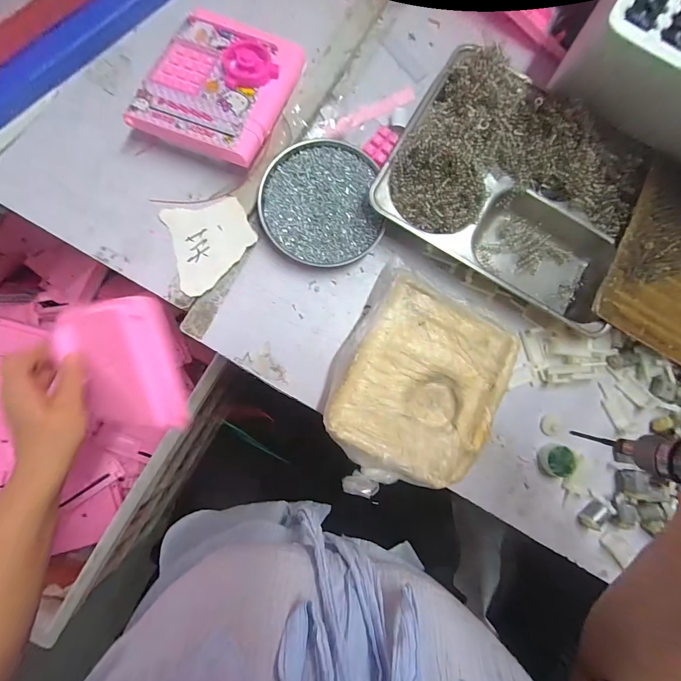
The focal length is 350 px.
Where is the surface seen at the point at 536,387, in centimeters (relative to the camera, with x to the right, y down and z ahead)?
(21.9, 5.2, 39.6)

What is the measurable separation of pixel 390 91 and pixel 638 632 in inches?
21.66

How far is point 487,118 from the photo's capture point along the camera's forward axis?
350 mm

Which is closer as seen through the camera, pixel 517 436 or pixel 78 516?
pixel 517 436

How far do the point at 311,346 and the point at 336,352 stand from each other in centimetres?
2.8

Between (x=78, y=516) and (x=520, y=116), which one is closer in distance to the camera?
(x=520, y=116)

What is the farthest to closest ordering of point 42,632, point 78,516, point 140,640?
point 78,516, point 42,632, point 140,640

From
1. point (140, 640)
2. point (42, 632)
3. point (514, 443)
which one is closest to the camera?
point (140, 640)

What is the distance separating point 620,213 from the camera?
1.238 ft

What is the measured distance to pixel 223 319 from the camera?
38.1 cm

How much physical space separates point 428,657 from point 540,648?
52.7 cm

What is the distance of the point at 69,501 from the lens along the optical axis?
645mm

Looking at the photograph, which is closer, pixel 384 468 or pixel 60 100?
pixel 384 468

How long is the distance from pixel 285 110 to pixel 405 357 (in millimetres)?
302

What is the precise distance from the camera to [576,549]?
38.2 centimetres

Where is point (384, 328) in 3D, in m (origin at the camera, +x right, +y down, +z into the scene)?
(0.045, -0.012, 0.362)

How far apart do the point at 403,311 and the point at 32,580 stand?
431 millimetres

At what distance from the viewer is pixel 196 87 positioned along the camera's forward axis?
1.166 feet

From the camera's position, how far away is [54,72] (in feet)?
1.261

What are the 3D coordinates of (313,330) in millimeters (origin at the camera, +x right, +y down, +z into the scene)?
(-29, -11, 388)

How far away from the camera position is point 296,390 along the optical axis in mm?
381

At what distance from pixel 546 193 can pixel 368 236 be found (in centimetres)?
19.9

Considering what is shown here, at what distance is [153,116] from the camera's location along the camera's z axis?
1.130ft
